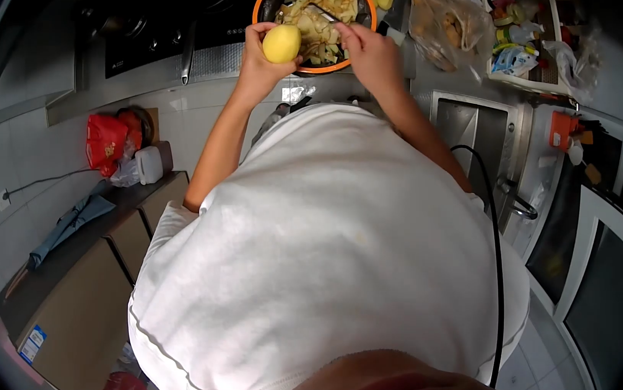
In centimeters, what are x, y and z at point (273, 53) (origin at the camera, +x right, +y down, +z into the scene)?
(-5.7, -20.9, 30.3)

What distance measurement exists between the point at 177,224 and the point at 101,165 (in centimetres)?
137.9

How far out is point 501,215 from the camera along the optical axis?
0.810 meters

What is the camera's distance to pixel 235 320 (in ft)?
0.554

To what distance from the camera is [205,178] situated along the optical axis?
1.256 ft

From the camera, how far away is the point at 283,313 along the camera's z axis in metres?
0.171

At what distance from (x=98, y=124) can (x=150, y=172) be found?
0.502 m

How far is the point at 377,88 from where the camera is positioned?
12.57 inches

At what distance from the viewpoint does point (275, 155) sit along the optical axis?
0.326 metres

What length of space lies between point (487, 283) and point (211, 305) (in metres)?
0.264

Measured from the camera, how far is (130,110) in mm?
1160

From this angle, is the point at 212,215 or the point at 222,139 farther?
the point at 222,139

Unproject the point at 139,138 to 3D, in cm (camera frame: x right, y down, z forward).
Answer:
(-116.3, -36.9, 124.6)

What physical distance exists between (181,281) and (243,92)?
0.282m

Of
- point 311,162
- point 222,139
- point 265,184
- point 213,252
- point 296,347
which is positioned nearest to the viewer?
point 296,347

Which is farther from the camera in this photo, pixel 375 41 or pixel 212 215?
pixel 375 41

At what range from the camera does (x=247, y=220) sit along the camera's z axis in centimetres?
23.8

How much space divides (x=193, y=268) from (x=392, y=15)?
31.24 inches

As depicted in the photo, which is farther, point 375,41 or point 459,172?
point 459,172

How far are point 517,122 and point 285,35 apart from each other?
95.6cm

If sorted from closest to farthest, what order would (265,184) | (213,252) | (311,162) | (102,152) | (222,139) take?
1. (213,252)
2. (265,184)
3. (311,162)
4. (222,139)
5. (102,152)

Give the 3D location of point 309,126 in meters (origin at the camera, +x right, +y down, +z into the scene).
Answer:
(-0.003, -0.110, 0.371)

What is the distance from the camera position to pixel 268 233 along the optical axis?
0.230 meters
